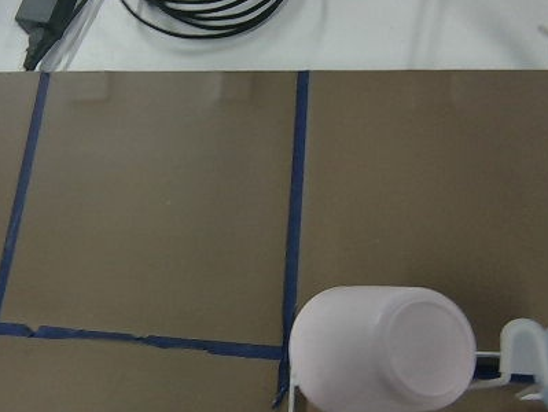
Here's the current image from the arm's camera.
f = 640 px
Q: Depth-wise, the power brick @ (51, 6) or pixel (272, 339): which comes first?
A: pixel (272, 339)
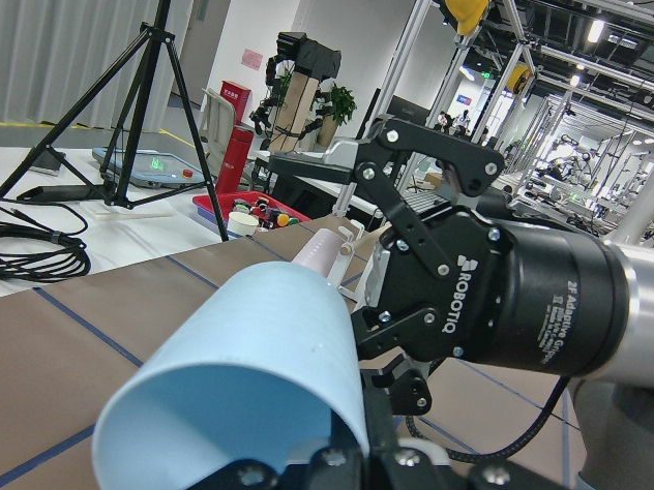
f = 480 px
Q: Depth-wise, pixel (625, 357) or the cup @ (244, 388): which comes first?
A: the cup @ (244, 388)
